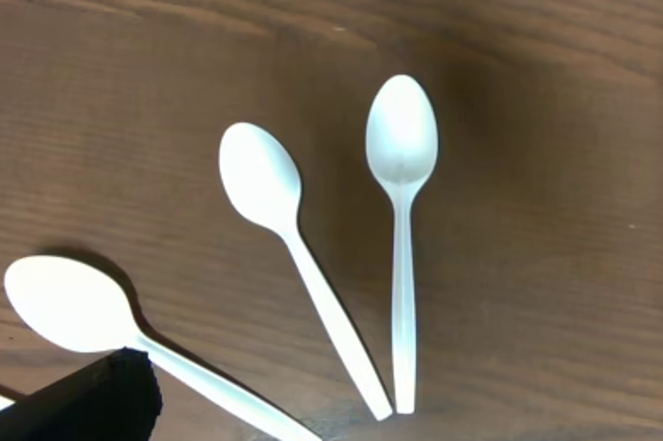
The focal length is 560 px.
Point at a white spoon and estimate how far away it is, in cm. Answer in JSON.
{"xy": [69, 300], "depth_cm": 26.5}
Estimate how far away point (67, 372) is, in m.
0.26
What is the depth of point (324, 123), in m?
0.30
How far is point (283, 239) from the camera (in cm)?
28.2
